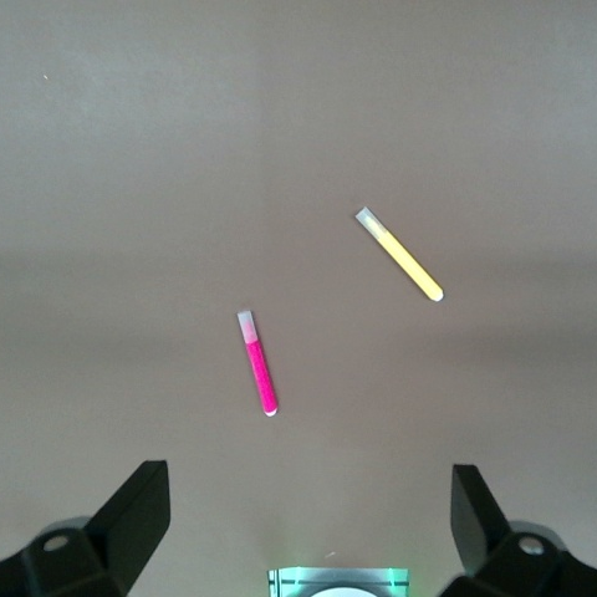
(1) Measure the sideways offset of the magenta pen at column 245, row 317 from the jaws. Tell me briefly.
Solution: 101 mm left.
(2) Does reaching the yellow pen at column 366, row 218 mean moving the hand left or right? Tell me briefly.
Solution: Looks like right.
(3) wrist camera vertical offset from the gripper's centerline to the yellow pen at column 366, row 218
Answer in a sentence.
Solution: I'd say 106 mm up.
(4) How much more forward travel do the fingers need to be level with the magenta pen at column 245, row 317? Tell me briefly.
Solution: 390 mm forward.
